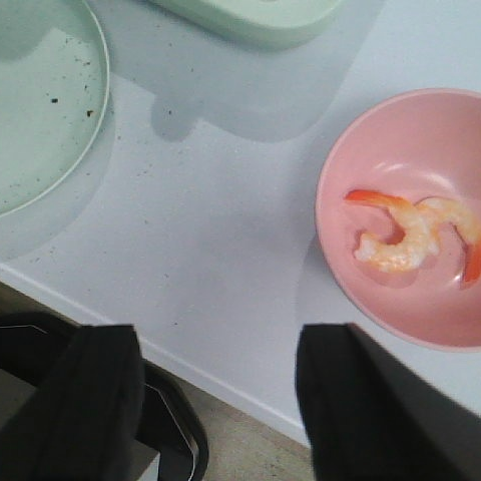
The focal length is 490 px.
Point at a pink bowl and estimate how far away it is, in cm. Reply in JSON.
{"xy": [456, 144], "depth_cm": 29.0}
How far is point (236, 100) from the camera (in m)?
0.326
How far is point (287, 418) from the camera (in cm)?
28.8
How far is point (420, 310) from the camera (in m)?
0.282
